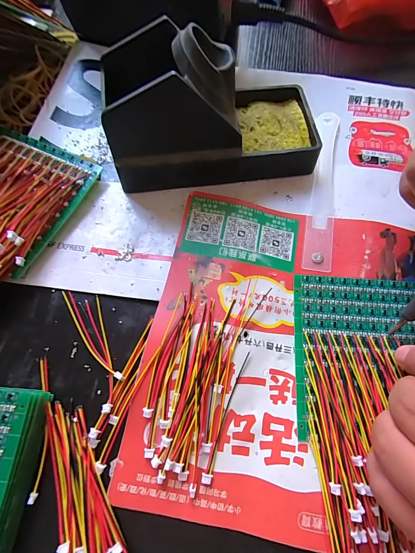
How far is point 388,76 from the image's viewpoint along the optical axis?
285mm

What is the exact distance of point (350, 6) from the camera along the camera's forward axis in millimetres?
270

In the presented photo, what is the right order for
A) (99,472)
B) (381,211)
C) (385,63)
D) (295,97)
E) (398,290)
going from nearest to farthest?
1. (99,472)
2. (398,290)
3. (381,211)
4. (295,97)
5. (385,63)

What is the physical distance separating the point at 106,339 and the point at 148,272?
5.0cm

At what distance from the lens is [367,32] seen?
0.953 ft

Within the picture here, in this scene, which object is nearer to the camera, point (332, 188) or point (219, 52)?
point (219, 52)

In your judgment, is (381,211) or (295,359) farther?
(381,211)

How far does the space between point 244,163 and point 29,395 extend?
196 mm

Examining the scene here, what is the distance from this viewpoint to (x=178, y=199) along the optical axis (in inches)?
8.28

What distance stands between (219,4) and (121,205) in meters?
0.193

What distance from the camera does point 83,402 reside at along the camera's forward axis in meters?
0.157

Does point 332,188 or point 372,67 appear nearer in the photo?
point 332,188

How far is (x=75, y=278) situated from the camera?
18.7 centimetres

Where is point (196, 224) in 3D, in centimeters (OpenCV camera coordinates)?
(-0.7, -3.6, 19.5)

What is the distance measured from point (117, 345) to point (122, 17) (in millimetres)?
300

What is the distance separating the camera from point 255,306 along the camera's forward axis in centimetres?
17.3

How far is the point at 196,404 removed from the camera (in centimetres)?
14.4

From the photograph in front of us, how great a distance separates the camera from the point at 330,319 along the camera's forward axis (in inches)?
6.48

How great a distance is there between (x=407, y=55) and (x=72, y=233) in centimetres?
37.0

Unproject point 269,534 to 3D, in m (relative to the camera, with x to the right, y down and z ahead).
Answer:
(0.032, 0.132, 0.125)

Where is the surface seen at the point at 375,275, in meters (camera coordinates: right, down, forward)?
(0.117, 0.000, 0.174)

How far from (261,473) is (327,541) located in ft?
0.140

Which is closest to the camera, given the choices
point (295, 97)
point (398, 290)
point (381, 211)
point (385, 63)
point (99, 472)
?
point (99, 472)
